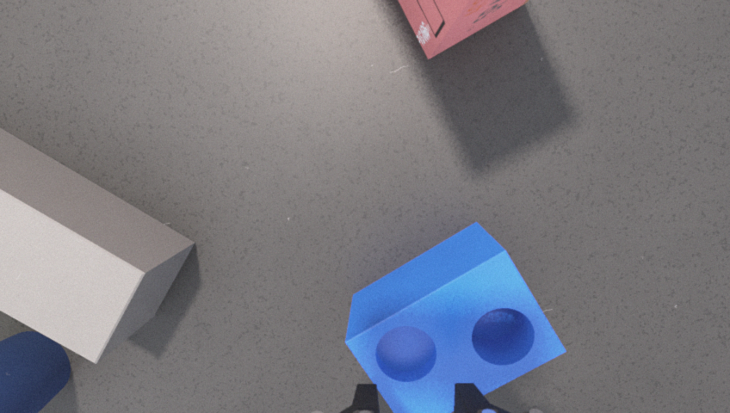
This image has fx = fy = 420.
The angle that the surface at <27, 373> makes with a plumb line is 3°.
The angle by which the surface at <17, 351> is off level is 86°.
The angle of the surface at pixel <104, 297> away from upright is 90°.
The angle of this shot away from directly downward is 11°.
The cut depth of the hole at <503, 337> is 0.9 in.
